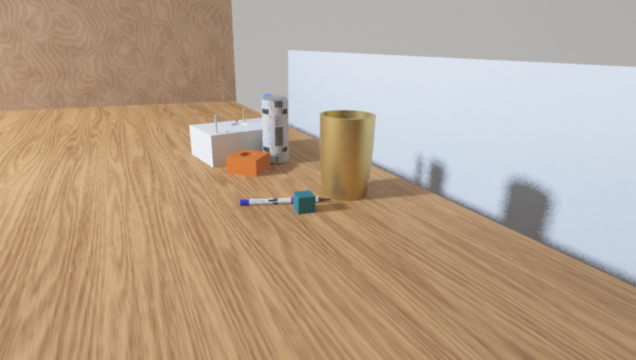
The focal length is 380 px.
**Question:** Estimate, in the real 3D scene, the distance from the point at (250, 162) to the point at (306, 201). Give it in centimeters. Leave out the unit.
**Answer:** 20

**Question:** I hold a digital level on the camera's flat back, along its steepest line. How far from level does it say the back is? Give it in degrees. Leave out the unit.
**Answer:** 71

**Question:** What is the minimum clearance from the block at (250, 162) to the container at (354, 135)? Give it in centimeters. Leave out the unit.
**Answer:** 13

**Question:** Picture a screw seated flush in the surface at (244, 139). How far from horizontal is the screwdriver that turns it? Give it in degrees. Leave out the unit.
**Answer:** 0

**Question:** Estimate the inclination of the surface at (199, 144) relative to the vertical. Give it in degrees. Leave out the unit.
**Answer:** 0

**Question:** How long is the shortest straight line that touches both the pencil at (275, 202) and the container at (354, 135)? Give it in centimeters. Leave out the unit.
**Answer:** 1

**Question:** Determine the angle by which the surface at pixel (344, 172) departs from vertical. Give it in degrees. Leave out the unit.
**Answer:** 3

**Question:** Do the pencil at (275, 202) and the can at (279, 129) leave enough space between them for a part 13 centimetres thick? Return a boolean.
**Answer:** true

